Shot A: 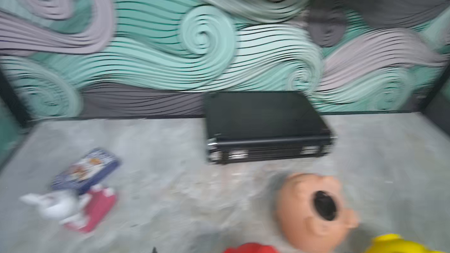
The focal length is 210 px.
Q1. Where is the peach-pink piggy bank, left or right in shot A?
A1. Right.

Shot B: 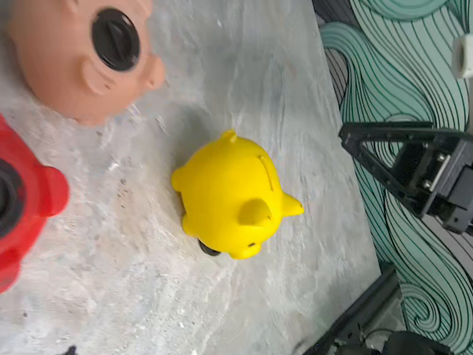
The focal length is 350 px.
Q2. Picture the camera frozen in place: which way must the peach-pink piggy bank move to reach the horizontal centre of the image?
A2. Right.

